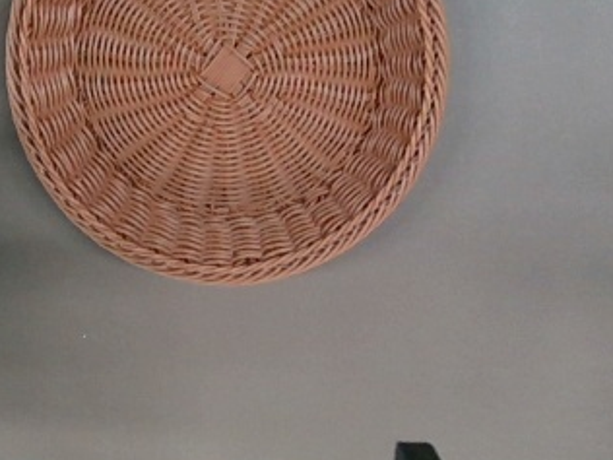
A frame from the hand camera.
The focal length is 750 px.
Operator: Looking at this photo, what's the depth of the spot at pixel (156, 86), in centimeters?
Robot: 53.4 centimeters
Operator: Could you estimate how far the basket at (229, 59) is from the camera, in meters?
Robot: 0.530 meters
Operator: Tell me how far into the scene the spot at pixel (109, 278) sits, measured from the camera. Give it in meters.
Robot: 0.590 meters
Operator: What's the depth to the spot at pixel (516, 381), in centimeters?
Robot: 64.2 centimeters
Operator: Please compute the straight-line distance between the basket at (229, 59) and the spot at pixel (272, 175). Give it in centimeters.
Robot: 9.1 centimeters
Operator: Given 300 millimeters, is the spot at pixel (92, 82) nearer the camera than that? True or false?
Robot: false
